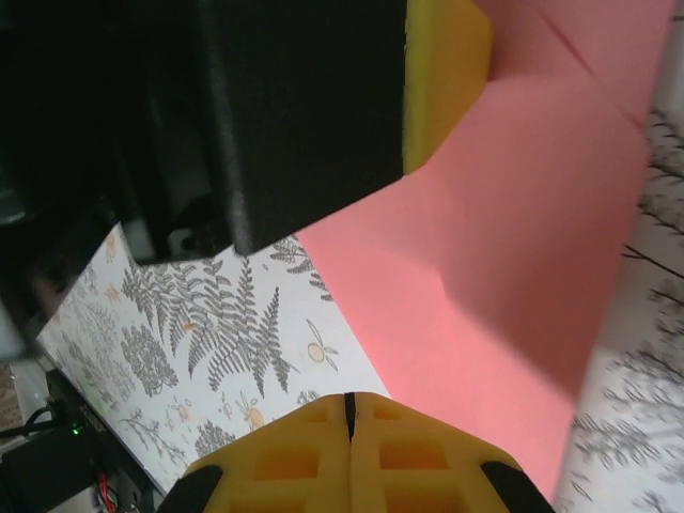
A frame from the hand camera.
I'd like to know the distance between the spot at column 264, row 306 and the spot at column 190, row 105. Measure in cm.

12.0cm.

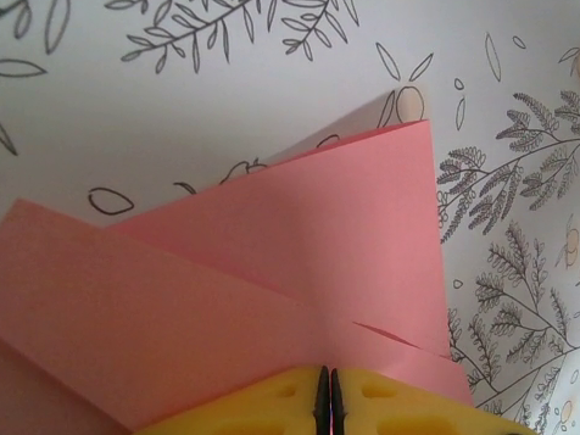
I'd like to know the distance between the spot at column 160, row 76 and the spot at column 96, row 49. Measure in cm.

0.9cm.

